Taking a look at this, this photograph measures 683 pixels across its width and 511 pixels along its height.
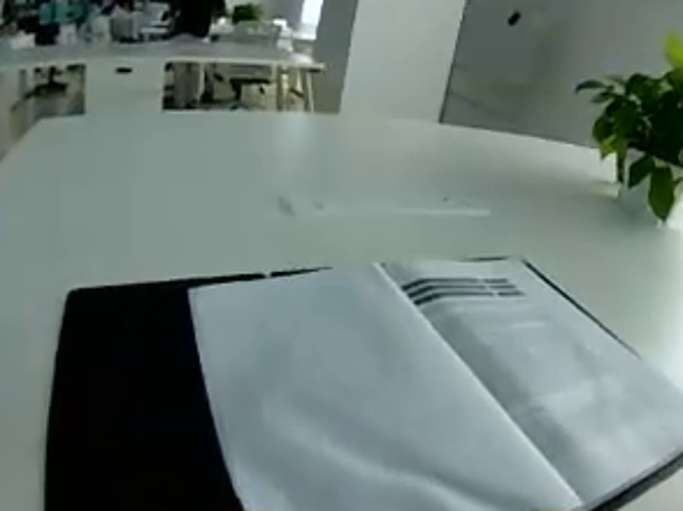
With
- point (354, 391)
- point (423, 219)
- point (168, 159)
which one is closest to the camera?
point (354, 391)

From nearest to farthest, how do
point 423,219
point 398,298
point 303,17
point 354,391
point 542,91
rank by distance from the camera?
point 354,391 < point 398,298 < point 423,219 < point 542,91 < point 303,17

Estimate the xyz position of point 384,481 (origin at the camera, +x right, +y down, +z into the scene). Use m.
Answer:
(0.022, 0.128, 0.256)

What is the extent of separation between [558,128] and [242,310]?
3.068 metres

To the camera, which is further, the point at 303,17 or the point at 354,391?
the point at 303,17

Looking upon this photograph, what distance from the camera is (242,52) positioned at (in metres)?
2.579

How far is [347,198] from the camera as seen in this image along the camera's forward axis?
658 millimetres

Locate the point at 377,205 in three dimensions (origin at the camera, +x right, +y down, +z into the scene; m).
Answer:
(0.047, -0.067, 0.648)

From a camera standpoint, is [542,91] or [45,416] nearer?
[45,416]

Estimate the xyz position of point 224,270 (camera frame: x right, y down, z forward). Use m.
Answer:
(-0.110, 0.013, 0.451)

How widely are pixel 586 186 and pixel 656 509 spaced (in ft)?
2.813

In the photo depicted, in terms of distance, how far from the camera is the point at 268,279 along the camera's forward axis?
0.438 metres

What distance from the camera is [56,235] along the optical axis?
1.541ft

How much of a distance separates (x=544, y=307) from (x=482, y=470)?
230 mm

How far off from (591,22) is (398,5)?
124.1 centimetres

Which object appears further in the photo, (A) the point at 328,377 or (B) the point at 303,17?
(B) the point at 303,17

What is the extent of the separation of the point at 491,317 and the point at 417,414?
0.482 feet

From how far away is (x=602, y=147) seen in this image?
2.958 ft

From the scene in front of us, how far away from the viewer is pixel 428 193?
0.726m

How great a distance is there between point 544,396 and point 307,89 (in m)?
3.228

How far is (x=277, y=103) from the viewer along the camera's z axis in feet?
11.418

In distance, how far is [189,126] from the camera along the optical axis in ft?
2.998

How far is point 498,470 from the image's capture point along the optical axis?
0.265 m
